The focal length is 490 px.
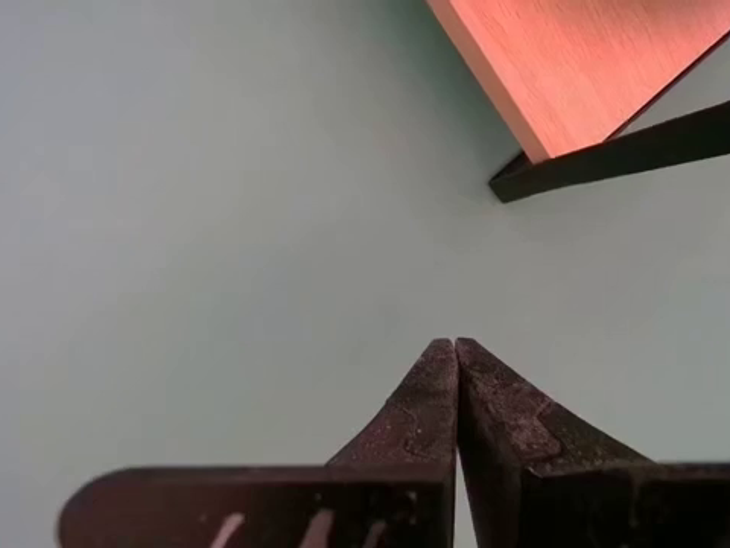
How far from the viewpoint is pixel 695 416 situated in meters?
0.235

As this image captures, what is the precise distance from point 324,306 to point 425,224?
50mm

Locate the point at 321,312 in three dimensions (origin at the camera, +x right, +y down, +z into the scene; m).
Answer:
(-0.016, 0.014, 0.186)

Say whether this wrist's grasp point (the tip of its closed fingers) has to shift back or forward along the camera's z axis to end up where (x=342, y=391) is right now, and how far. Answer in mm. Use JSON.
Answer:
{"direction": "forward", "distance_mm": 83}

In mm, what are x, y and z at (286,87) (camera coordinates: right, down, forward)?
(-27, -66, 177)

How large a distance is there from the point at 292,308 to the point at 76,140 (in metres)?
0.086

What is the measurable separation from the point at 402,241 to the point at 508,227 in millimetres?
47

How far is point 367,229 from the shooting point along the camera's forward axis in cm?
18.8

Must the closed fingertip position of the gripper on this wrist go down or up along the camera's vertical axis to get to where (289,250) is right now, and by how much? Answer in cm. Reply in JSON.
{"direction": "up", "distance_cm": 2.8}

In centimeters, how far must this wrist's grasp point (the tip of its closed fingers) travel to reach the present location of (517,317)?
10.8

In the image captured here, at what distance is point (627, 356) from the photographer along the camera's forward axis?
0.726 feet

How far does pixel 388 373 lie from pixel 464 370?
0.113 m

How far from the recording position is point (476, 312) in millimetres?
201

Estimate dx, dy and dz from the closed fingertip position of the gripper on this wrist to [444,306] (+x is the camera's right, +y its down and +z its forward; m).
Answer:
(0.012, -0.007, 0.089)

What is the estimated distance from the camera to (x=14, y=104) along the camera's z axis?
159mm

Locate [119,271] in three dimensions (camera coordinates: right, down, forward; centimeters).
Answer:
(-8.0, -0.1, 17.0)

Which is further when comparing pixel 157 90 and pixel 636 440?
pixel 636 440

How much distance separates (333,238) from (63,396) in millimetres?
103

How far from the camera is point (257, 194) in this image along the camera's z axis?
178 millimetres

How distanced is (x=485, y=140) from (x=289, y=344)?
110 millimetres

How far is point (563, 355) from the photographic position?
21.3 centimetres

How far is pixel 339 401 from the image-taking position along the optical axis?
0.191 meters

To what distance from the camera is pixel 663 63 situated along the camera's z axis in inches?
6.54

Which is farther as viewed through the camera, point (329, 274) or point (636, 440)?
point (636, 440)
